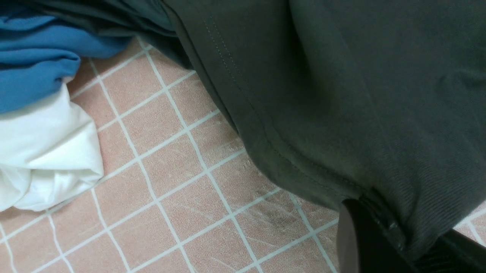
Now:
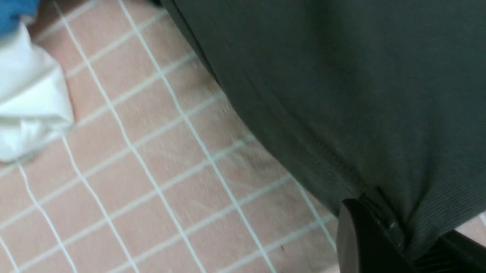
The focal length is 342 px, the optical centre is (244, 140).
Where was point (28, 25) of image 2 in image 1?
[67, 84]
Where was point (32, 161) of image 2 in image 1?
[61, 212]
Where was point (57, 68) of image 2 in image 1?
[91, 124]
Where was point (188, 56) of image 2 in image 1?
[212, 113]
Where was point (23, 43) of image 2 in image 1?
[63, 101]
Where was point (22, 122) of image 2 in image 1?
[56, 175]
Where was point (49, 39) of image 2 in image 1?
[84, 96]
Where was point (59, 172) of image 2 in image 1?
[86, 223]
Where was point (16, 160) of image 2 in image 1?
[46, 210]
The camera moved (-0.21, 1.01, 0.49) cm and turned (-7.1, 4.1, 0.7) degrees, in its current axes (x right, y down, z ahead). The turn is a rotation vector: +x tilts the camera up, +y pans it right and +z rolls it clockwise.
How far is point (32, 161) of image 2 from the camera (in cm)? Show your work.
Match in image 1: (61, 212)
Lens distortion: small
Corrected for the turn = (61, 212) rotated by (7.1, -4.1, -0.7) degrees = (33, 173)
Disparity in y = 173 - 161 = 12 px
Pixels from centre = 173 - 140 = 33 px
Depth = (focal length × move down - pixels from centre × move ahead) / disparity = (342 × 1.01 - 33 × 0.49) / 12 = (345.42 - 16.17) / 12 = 329.25 / 12 = 27.4 cm
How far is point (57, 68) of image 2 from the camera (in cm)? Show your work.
Match in image 1: (91, 124)
Lens distortion: small
Corrected for the turn = (91, 124) rotated by (7.1, -4.1, -0.7) degrees = (58, 82)
Disparity in y = 82 - 68 = 14 px
Pixels from centre = 82 - 140 = -58 px
Depth = (focal length × move down - pixels from centre × move ahead) / disparity = (342 × 1.01 - (-58) × 0.49) / 14 = (345.42 - (-28.42)) / 14 = 373.84 / 14 = 26.7 cm
